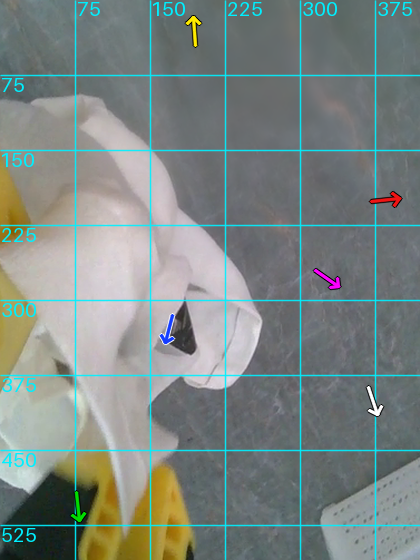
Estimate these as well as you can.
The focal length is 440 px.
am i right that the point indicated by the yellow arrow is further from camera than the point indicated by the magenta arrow no
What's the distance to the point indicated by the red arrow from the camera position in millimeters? 438 millimeters
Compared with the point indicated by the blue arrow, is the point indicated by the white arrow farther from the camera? yes
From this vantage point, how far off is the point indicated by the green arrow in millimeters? 173 millimeters
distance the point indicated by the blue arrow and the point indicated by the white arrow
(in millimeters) 344 millimeters
